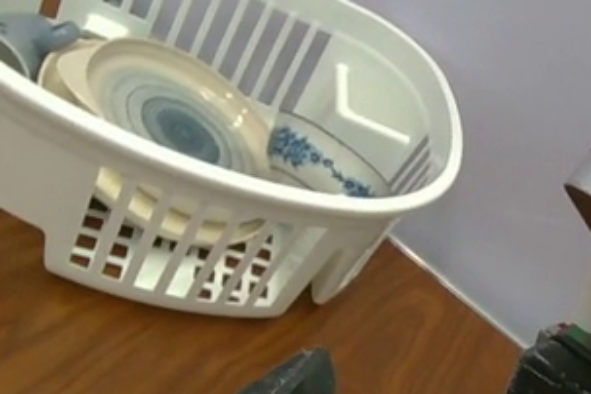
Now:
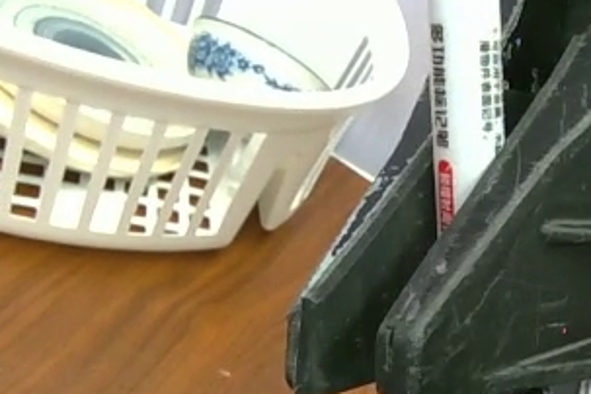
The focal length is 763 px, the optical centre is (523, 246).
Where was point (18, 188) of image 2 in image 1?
[113, 249]
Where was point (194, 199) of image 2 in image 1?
[259, 270]
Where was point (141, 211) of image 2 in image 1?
[211, 279]
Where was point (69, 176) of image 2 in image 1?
[157, 243]
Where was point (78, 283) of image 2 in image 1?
[149, 338]
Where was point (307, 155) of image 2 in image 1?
[360, 244]
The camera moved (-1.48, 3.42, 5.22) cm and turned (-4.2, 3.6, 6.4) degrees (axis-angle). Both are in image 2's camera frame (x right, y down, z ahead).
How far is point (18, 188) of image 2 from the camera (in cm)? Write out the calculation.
In image 1: (113, 249)
Lens distortion: too large to triangulate
Depth by eye ≈ 45.0 cm
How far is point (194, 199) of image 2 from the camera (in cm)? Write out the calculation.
In image 1: (259, 270)
Lens distortion: small
Corrected for the turn = (259, 270) rotated by (4.2, -3.6, -6.4) degrees = (206, 247)
Disparity in y = 247 − 199 = 48 px
Pixels from centre = 247 − 246 = 1 px
Depth = (focal length × move down − pixels from centre × move ahead) ÷ disparity = (763 × 3.42 − 1 × 5.22) ÷ 48 = (2609.46 − 5.22) ÷ 48 = 2604.24 ÷ 48 = 54.3 cm
